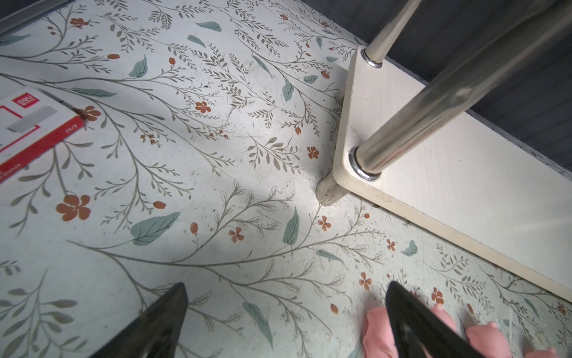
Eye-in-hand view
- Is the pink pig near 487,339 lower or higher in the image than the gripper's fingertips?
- Lower
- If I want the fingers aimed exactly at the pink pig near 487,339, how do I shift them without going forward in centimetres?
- Right 19.2 cm and down 12.5 cm
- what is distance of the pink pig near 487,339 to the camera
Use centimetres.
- 19.0 cm
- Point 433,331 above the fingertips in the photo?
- No
